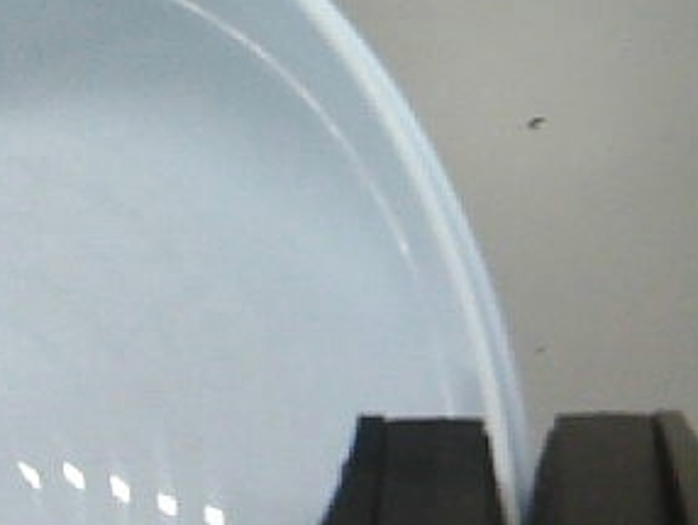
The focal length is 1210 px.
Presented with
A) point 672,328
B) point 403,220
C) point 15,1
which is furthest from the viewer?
point 672,328

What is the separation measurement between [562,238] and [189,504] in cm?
129.3

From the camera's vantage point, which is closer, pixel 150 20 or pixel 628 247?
pixel 150 20

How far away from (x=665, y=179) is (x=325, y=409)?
1.349 m

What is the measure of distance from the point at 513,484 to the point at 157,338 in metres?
0.068

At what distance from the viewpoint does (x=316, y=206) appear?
0.151 meters

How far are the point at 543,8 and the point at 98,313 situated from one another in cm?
158.9

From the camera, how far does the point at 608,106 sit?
153.6 cm

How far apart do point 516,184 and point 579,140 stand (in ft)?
0.345

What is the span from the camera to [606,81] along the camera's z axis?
1565 mm

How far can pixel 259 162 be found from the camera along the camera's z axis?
155mm

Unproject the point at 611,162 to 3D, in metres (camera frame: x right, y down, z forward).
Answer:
(0.325, -0.124, 1.478)

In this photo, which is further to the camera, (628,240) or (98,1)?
(628,240)

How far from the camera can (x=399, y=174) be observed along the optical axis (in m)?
0.137

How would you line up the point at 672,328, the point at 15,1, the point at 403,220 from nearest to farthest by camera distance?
the point at 403,220
the point at 15,1
the point at 672,328

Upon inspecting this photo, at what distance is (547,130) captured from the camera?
1.535m

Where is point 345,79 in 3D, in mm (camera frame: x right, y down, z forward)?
(0, -21, 138)

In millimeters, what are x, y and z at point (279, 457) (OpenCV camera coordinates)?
(-8, 24, 153)

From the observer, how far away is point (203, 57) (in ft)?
0.510

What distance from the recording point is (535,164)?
1504 mm

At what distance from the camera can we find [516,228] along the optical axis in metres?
1.448
